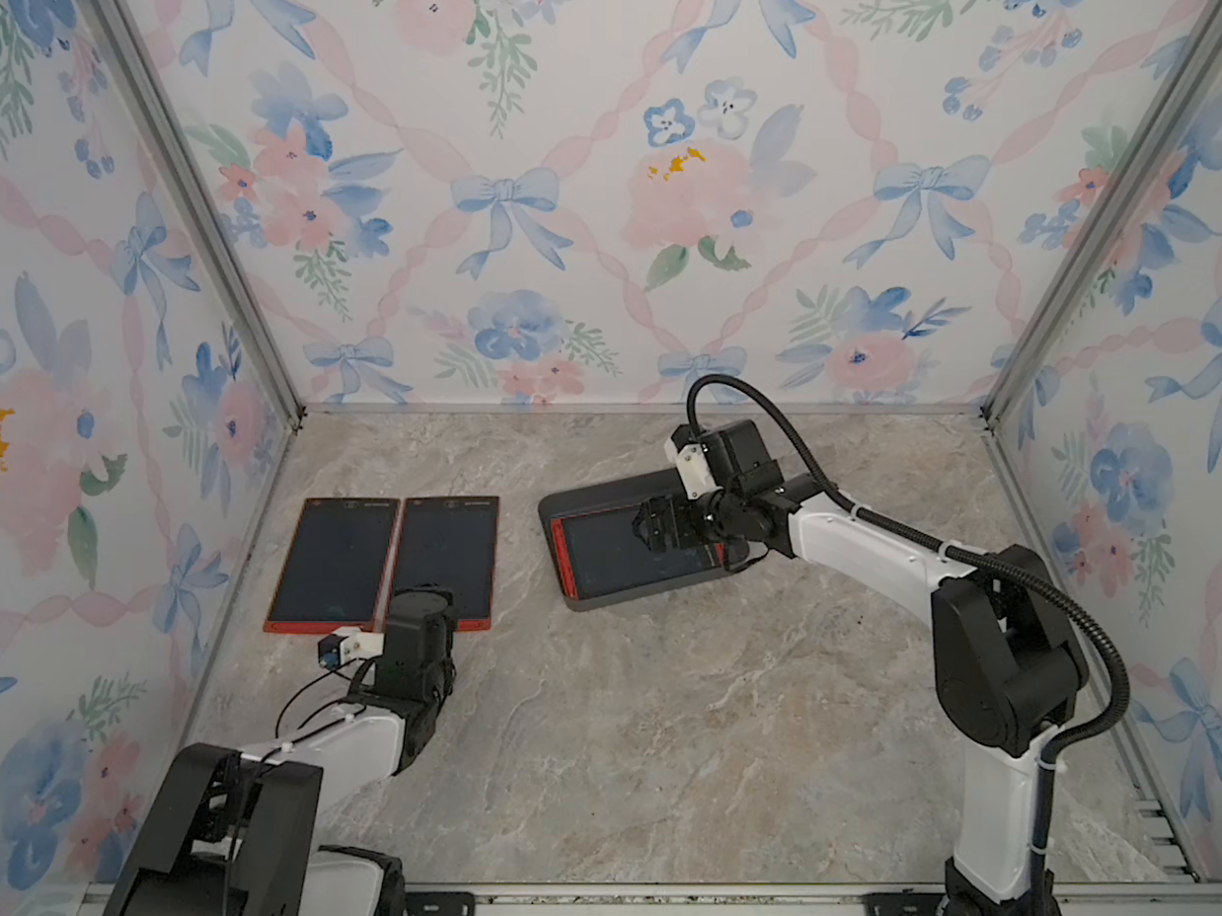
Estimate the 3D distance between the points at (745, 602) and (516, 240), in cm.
59.5
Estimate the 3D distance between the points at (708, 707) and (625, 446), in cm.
44.2
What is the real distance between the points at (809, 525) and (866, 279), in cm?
54.8
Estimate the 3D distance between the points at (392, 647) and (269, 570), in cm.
42.0
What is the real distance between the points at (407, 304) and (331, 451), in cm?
27.0
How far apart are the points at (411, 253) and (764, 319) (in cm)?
53.3
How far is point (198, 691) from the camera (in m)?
0.973
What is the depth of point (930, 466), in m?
1.161
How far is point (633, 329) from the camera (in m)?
1.149
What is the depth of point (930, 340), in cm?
116.9
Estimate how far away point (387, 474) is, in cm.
114.4
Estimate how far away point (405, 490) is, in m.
1.126
